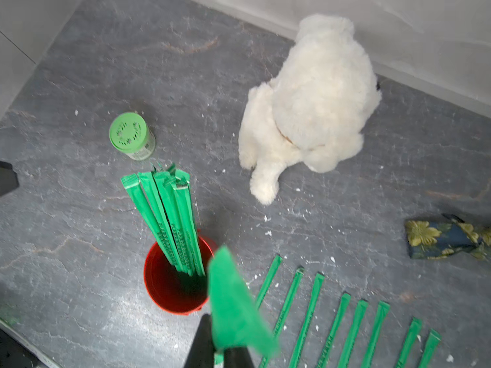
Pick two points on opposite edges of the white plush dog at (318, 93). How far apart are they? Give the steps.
Real span ≈ 20.3 cm
Endpoints: (239, 137), (371, 65)
Span in pixels = √((371 - 239)² + (137 - 65)²) = 150 px
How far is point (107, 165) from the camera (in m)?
0.430
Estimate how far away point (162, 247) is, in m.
0.288
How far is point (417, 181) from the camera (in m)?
0.381
